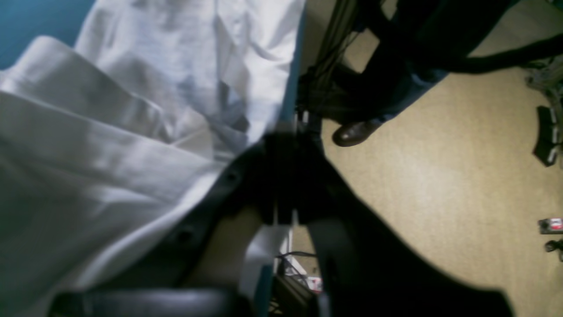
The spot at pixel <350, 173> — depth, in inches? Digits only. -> 43.2
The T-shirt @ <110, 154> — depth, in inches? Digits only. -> 6.7
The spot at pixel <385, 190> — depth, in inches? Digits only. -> 43.1
